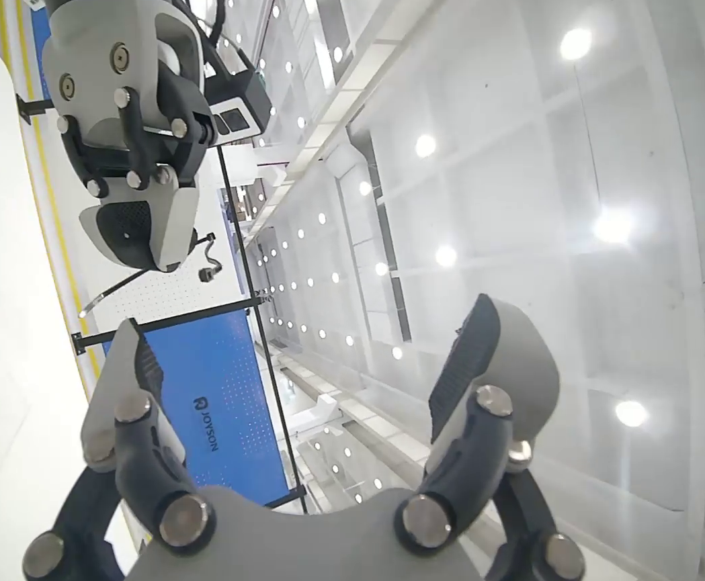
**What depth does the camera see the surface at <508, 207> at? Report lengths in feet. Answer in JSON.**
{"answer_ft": 11.4}

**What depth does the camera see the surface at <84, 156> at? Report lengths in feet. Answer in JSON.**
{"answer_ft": 0.5}

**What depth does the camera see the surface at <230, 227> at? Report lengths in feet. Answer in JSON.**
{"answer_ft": 5.1}

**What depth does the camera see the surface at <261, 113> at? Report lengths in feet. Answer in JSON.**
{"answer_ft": 0.8}

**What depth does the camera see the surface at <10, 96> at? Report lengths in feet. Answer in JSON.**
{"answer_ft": 1.4}

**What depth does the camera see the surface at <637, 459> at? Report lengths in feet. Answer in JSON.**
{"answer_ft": 10.1}

